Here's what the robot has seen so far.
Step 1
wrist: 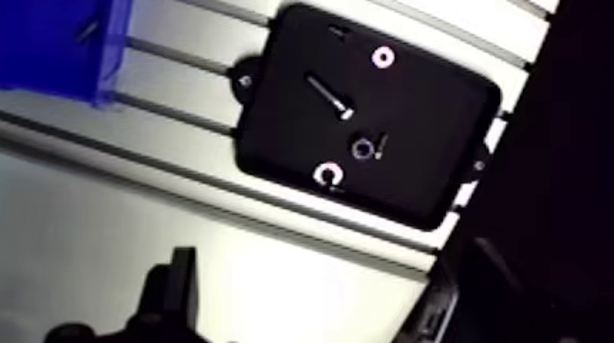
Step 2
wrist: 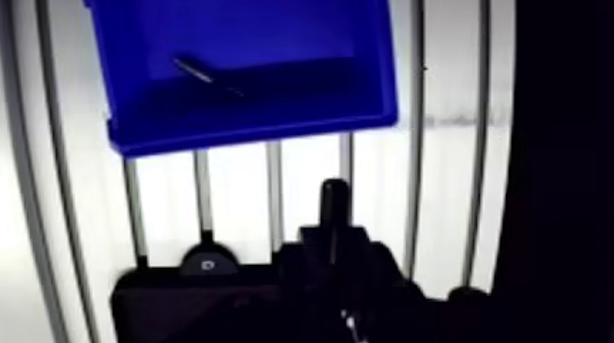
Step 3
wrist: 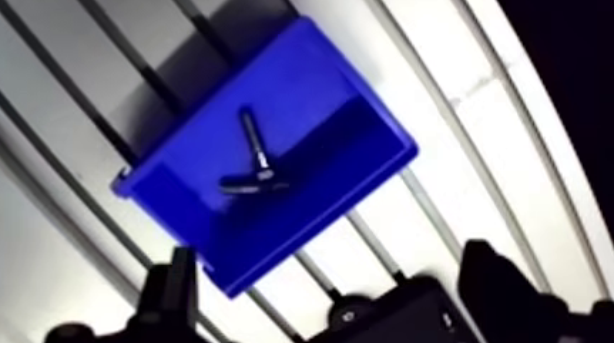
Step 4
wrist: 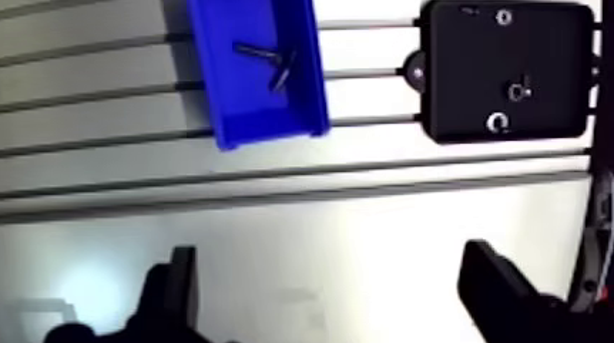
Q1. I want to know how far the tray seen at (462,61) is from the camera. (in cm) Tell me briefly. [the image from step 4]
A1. Maybe 54.3 cm.

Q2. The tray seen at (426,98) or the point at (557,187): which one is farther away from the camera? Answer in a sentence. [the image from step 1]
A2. It's the point at (557,187).

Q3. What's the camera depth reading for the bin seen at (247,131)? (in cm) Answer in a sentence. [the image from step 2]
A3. I'd say 29.4 cm.

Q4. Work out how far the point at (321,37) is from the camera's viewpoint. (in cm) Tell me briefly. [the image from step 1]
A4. 43.4 cm, roughly.

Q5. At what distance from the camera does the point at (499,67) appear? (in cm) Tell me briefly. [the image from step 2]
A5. Looks like 36.9 cm.

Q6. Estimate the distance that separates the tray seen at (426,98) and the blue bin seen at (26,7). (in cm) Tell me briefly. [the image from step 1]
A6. Close to 34.9 cm.

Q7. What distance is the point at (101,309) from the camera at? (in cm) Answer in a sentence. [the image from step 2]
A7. It's about 39.5 cm away.

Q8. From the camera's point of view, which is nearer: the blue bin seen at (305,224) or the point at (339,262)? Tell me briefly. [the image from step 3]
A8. the blue bin seen at (305,224)

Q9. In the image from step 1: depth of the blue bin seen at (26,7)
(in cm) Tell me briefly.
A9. Roughly 40.0 cm.

